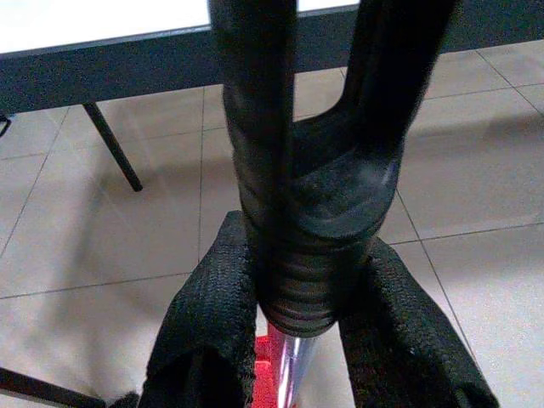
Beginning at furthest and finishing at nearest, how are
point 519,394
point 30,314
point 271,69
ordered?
point 30,314
point 519,394
point 271,69

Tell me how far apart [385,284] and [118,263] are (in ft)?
3.026

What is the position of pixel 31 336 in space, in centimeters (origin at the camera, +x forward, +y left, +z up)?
(78.4, 54.9, -31.6)

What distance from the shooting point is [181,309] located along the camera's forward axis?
0.063 m

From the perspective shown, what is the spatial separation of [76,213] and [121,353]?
17.57 inches

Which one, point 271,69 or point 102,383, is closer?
point 271,69

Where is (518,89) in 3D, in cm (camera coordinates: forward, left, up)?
(110.8, -79.7, 35.0)

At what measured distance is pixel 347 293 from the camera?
0.241 ft

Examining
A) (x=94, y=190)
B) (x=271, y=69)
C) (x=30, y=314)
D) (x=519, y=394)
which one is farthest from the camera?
(x=94, y=190)

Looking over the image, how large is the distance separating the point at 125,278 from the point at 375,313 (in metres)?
0.892

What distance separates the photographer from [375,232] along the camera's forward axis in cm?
6.0

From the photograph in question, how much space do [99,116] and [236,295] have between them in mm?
931

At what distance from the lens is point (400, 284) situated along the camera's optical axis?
6.8 centimetres

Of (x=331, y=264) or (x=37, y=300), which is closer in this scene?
(x=331, y=264)

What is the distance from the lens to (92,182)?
1.053 metres

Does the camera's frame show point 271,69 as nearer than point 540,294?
Yes

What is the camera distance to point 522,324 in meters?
0.699

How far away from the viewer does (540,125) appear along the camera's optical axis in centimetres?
100.5

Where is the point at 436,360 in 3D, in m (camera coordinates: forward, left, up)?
(0.056, -0.027, -0.027)

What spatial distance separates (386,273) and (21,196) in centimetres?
125.2

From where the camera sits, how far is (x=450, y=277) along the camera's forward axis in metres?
0.772

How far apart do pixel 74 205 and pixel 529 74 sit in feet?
4.967

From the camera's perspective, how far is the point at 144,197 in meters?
0.996
